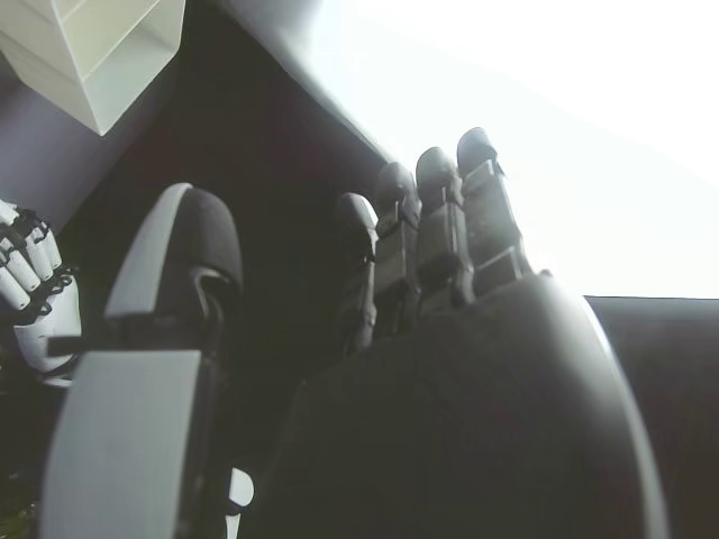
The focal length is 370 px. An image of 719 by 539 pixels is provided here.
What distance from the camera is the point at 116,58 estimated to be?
34.2 cm

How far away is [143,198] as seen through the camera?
0.79m

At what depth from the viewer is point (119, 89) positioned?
0.34 m

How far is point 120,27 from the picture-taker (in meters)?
0.26

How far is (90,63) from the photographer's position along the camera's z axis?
251 mm
